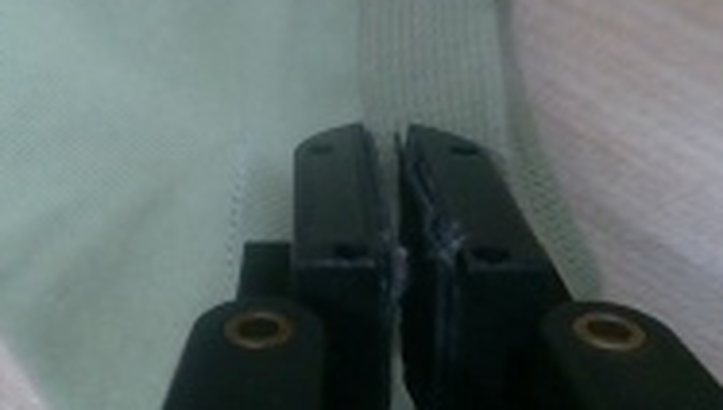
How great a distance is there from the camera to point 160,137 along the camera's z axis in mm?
106

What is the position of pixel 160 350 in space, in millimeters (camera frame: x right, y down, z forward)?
(-24, 17, 100)

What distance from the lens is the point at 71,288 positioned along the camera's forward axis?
103 mm

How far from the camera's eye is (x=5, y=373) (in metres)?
0.116

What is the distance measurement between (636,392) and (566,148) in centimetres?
6.6

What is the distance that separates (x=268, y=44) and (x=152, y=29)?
0.64 inches

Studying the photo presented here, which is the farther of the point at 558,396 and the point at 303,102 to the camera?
the point at 303,102

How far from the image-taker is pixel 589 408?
6.5 cm

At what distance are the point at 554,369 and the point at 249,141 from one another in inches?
1.97

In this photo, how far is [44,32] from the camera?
0.112 metres

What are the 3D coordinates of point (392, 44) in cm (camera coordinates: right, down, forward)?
(0.4, -2.0, 10.4)

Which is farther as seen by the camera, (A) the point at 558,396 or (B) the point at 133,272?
(B) the point at 133,272

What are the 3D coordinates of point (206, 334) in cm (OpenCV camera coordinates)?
(-1.3, 1.1, 7.1)

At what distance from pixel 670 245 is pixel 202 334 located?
0.260 ft

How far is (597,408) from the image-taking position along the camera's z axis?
0.065 m

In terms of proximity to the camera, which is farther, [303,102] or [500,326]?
[303,102]

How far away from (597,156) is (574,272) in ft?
0.060

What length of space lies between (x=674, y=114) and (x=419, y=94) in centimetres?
4.7

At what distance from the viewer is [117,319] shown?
102 mm

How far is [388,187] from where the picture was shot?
99 millimetres

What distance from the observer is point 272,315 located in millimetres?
74
